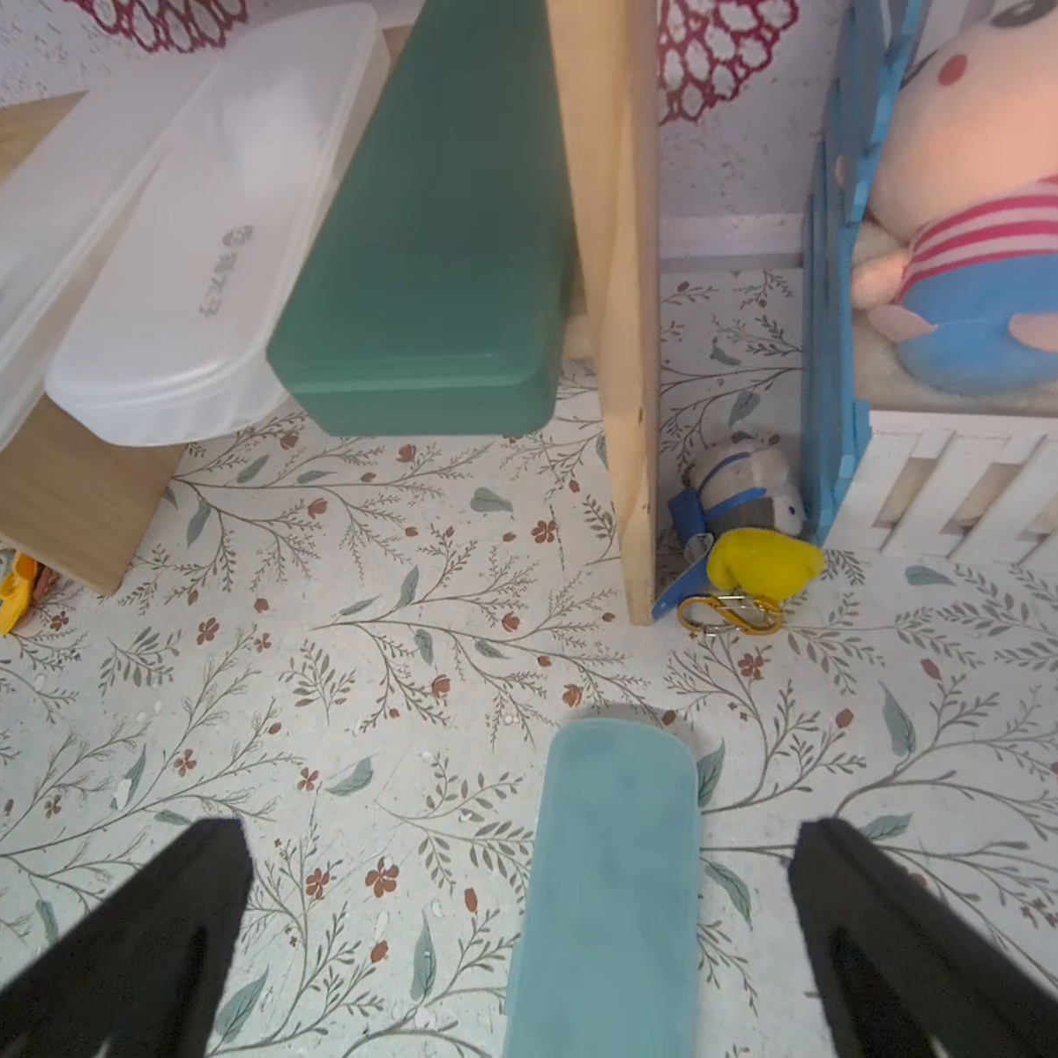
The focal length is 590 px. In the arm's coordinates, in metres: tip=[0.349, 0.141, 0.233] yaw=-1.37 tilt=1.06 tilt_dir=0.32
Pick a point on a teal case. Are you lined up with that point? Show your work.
Teal case: at (605, 897)
Where the gripper would land if it went straight down: (618, 911)
Error right in the image ≈ -0.006 m
Error up in the image ≈ 0.004 m
Image right, in the arm's axes = (cos(yaw), sin(yaw)) = (cos(-1.37), sin(-1.37)) = (0.199, -0.980)
Image up, in the arm's axes = (-sin(yaw), cos(yaw)) = (0.980, 0.199)
Move = error right × image right + error up × image up = -0.006 × (0.199, -0.980) + 0.004 × (0.980, 0.199) = (0.003, 0.007) m
Target = tip + move = (0.349, 0.141) + (0.003, 0.007) = (0.352, 0.148) m
Distance to move = √(0.003² + 0.007²) = 0.008 m
Lined up (within 0.02 m)? 0.008 < 0.02, so yes
